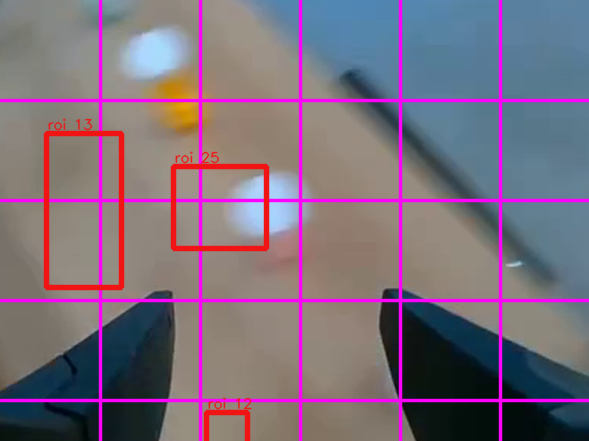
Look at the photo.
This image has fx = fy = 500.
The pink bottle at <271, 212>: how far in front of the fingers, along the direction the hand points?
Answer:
About 9.4 centimeters.
